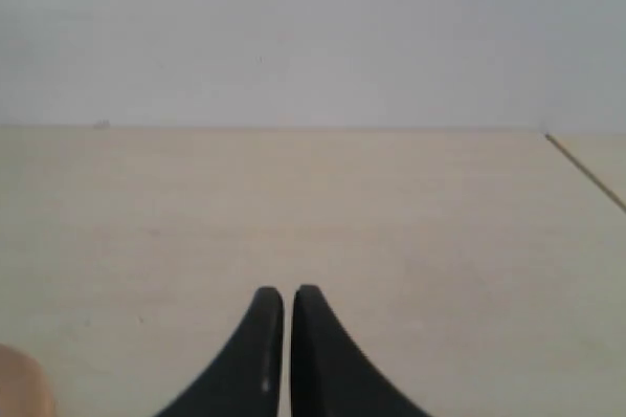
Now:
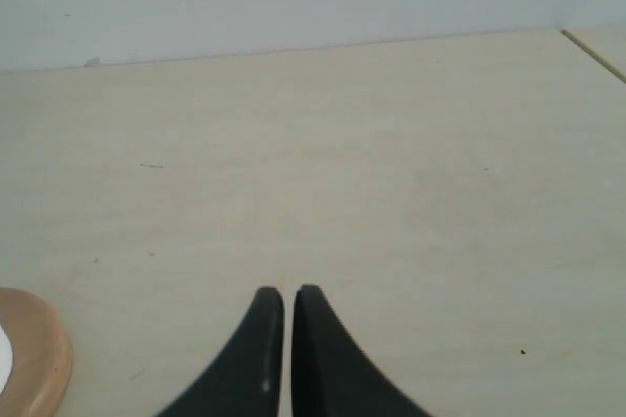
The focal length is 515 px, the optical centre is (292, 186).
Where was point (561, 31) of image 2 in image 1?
[545, 136]
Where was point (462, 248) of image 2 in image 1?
[442, 341]
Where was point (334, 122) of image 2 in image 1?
[328, 202]
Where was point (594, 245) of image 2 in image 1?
[567, 350]
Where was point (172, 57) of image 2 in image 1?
[179, 124]
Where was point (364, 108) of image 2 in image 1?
[358, 191]
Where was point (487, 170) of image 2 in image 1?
[470, 264]
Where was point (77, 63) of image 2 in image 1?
[89, 122]
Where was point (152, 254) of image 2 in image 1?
[142, 320]
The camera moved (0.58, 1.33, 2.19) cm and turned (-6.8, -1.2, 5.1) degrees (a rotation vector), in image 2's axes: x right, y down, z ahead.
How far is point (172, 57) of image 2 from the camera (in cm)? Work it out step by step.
Match in image 1: (179, 124)
Lens distortion: small
Without the rotation = (179, 124) rotated by (6.8, 1.2, -5.1) degrees = (180, 71)
Shift in y = 71 − 57 = 14 px
Pixels from centre = 71 − 186 = -115 px
Depth = (focal length × move down − pixels from centre × move ahead) / shift = (515 × 1.33 − (-115) × 2.19) / 14 = (684.95 − (-251.85)) / 14 = 936.8 / 14 = 66.9 cm
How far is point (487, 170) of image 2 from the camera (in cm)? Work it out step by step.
Match in image 1: (470, 264)
Lens distortion: small
Without the rotation = (470, 264) rotated by (6.8, 1.2, -5.1) degrees = (484, 186)
Shift in y = 186 − 170 = 16 px
Pixels from centre = 186 − 186 = 0 px
Depth = (focal length × move down − pixels from centre × move ahead) / shift = (515 × 1.33 − 0 × 2.19) / 16 = (684.95 − 0) / 16 = 684.95 / 16 = 42.8 cm
